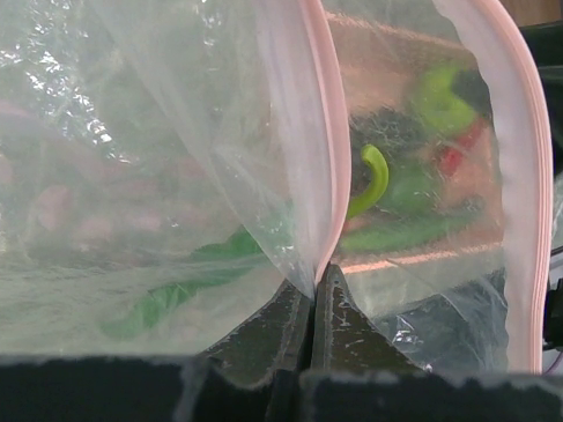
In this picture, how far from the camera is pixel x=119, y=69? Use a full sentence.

The camera is separated from pixel x=119, y=69 by 38.0 cm.

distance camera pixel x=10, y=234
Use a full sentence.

Seen from the camera, pixel x=10, y=234 lies at a depth of 34.6 cm.

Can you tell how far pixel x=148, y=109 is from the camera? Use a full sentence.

Pixel x=148, y=109 lies at roughly 37.6 cm from the camera.

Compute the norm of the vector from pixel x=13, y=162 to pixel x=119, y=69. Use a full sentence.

From pixel x=13, y=162 to pixel x=119, y=69 it is 9.6 cm.

